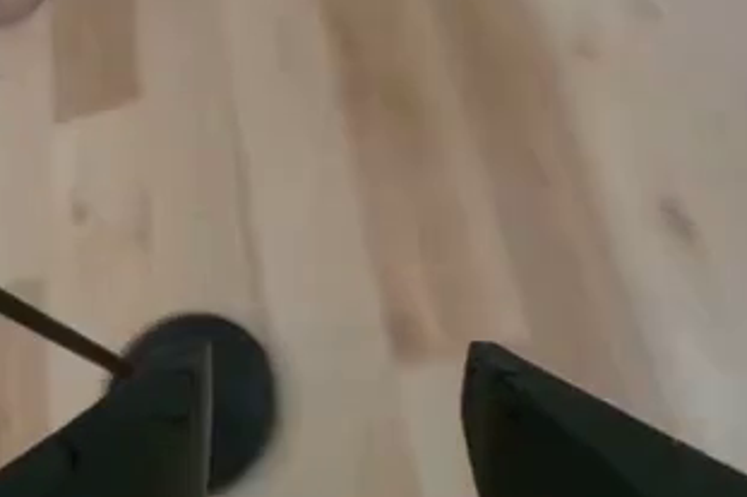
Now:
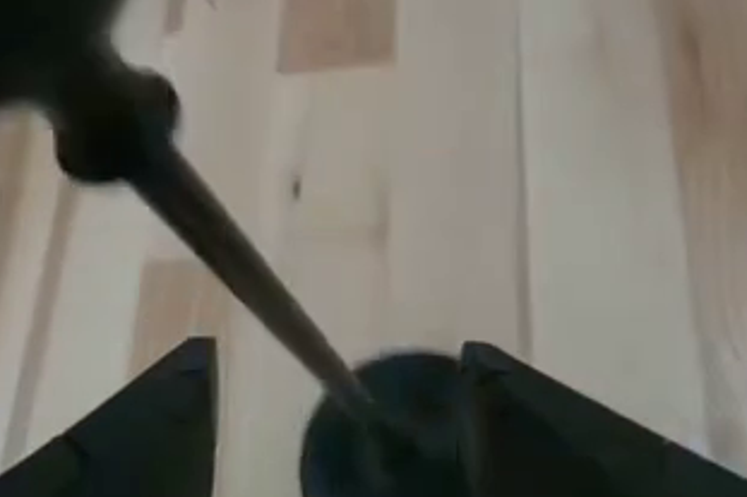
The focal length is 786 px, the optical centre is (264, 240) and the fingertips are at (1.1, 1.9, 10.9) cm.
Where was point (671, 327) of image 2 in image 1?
[357, 256]
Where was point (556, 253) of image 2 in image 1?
[272, 219]
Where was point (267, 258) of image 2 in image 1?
[62, 273]
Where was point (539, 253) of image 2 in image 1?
[260, 222]
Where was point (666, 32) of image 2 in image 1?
[332, 37]
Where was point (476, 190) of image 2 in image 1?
[211, 185]
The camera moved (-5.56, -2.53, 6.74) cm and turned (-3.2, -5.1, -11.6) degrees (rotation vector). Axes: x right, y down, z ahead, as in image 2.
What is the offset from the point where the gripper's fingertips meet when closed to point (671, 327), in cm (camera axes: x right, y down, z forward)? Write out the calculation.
Match in image 1: (357, 256)
Lens distortion: small
With the camera's turn undone = (357, 256) rotated by (3.2, 5.1, 11.6) degrees = (428, 238)
Disparity in x = 428 - 671 = -243 px
Pixels from centre = 428 - 264 = 164 px
Depth = (focal length · move right - pixels from centre · move ahead) / disparity = (786 · (-5.56) - 164 · 6.74) / (-243) = (-4370.16 - 1105.36) / (-243) = -5475.52 / (-243) = 22.5 cm
Right of the camera = (x - centre x) · depth / focal length = (671 - 264) · 22.5 / 786 = 11.7 cm
Down from the camera = (y - centre y) · depth / focal length = (327 - 240) · 22.5 / 786 = 2.5 cm
From the fingertips = (right, down, depth) - fingertips = (11.7, 2.5, 22.5) - (1.1, 1.9, 10.9) = (10.6, 0.6, 11.6) cm
Between the fingers? no
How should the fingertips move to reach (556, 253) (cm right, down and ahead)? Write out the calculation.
Match in image 1: (272, 219)
Lens distortion: small
With the camera's turn undone = (272, 219) rotated by (3.2, 5.1, 11.6) degrees = (350, 184)
Disparity in x = 350 - 556 = -206 px
Pixels from centre = 350 - 264 = 86 px
Depth = (focal length · move right - pixels from centre · move ahead) / disparity = (786 · (-5.56) - 86 · 6.74) / (-206) = (-4370.16 - 579.64) / (-206) = -4949.8 / (-206) = 24.0 cm
Right of the camera = (x - centre x) · depth / focal length = (556 - 264) · 24.0 / 786 = 8.9 cm
Down from the camera = (y - centre y) · depth / focal length = (253 - 240) · 24.0 / 786 = 0.4 cm
From the fingertips = (right, down, depth) - fingertips = (8.9, 0.4, 24.0) - (1.1, 1.9, 10.9) = (7.8, -1.5, 13.1) cm
Between the fingers? no
